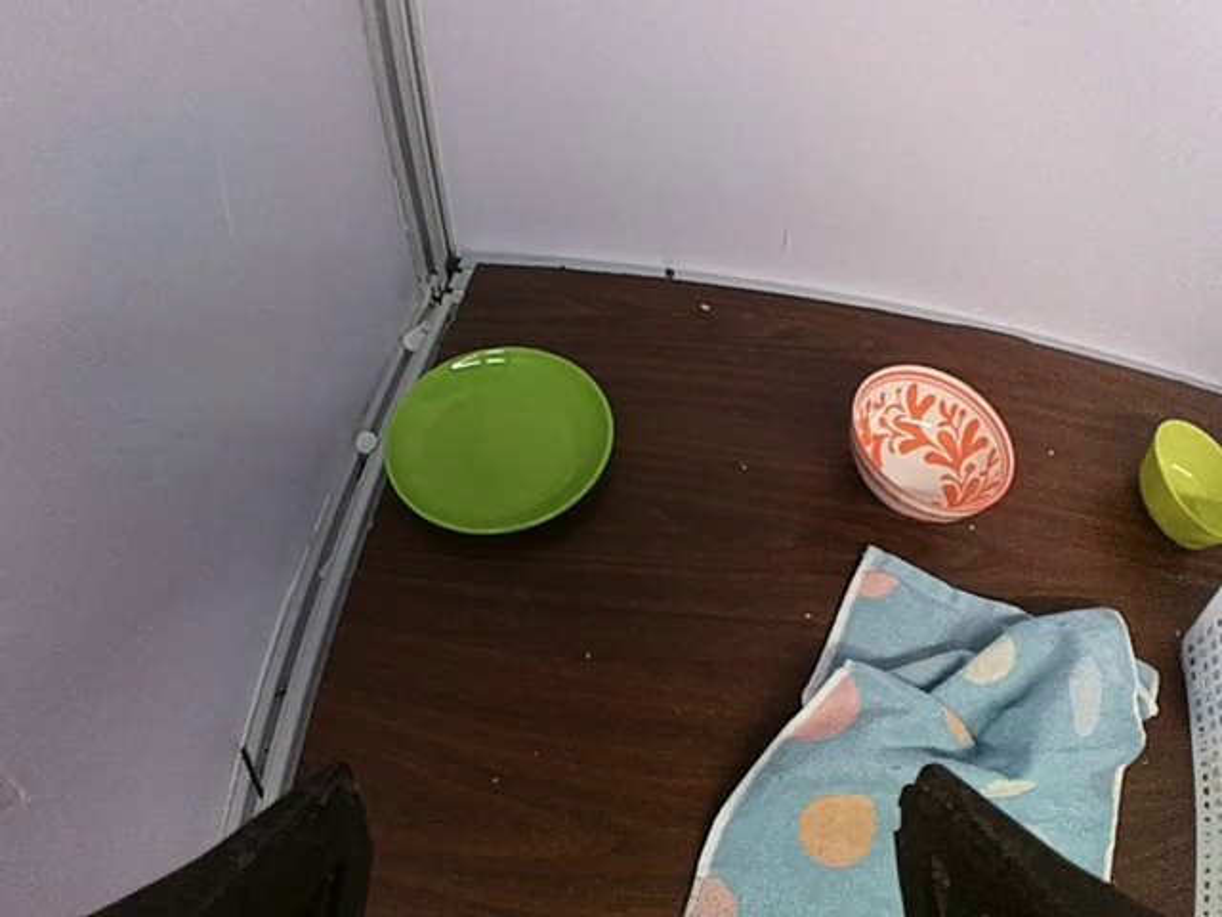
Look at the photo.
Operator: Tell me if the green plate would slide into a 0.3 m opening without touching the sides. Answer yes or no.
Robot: Yes.
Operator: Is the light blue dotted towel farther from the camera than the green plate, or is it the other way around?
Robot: The green plate.
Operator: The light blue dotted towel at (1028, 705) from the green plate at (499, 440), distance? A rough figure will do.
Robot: 0.36 m.
